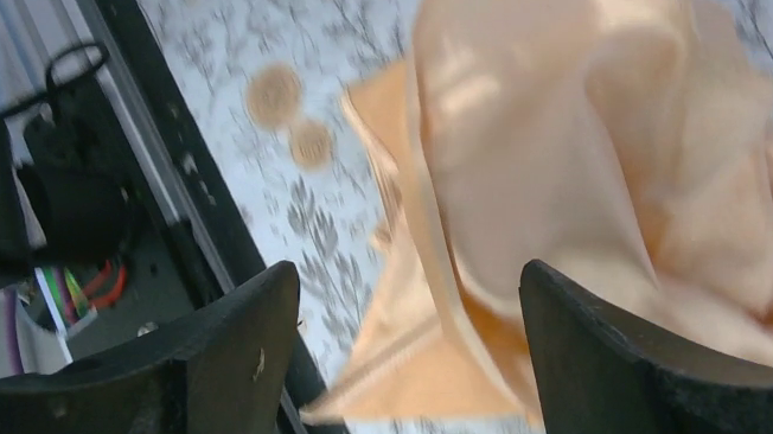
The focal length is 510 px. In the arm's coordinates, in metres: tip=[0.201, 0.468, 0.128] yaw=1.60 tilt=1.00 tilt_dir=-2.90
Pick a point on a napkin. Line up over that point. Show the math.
Napkin: at (579, 148)
Spot straight below the gripper: (461, 266)
Error right in the picture ≈ 0.048 m
Error up in the picture ≈ 0.044 m
Picture right, in the arm's axes = (cos(yaw), sin(yaw)) = (cos(1.60), sin(1.60)) = (-0.029, 1.000)
Picture up, in the arm's axes = (-sin(yaw), cos(yaw)) = (-1.000, -0.029)
Move = error right × picture right + error up × picture up = 0.048 × (-0.029, 1.000) + 0.044 × (-1.000, -0.029) = (-0.045, 0.047) m
Goal = tip + move = (0.201, 0.468) + (-0.045, 0.047) = (0.156, 0.515) m
Length of the move = √((-0.045)² + 0.047²) = 0.065 m
Already lined up (within 0.02 m)? 0.065 ≥ 0.02, so no
